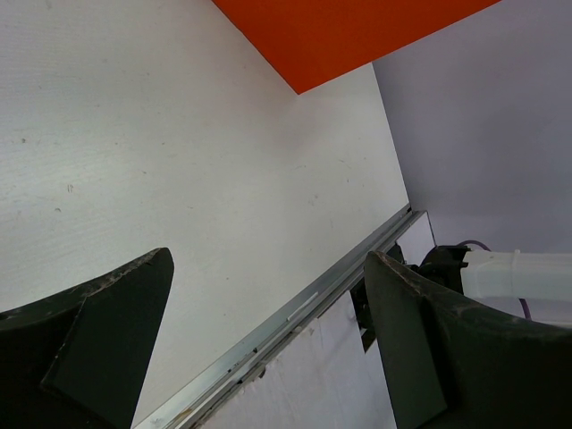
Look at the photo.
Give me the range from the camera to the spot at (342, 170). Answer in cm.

Approx. 59.0 cm.

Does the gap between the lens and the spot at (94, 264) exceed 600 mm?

No.

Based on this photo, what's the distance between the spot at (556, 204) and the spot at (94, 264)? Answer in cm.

Approx. 80.0 cm.

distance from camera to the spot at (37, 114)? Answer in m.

Approx. 0.266 m.

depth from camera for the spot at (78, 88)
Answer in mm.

Approx. 291 mm.

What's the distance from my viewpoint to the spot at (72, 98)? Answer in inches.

Approx. 11.3 in.

